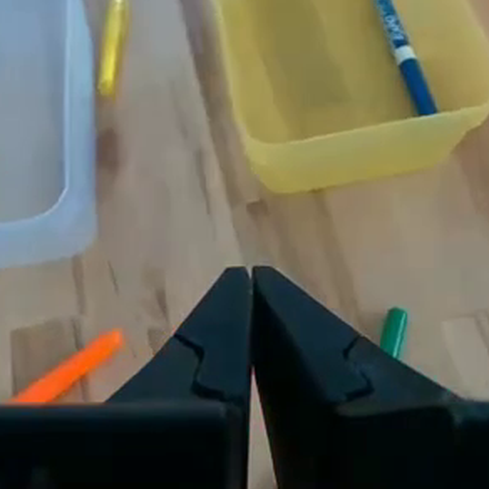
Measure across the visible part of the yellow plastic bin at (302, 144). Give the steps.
Real size ~ 14.8 cm
Opposite edges: (223, 51), (466, 3)
Apparent size = sqrt((466 - 223)**2 + (51 - 3)**2) = 248 px
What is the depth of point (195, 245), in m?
0.304
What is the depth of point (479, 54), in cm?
26.1
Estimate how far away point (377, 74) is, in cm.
33.8
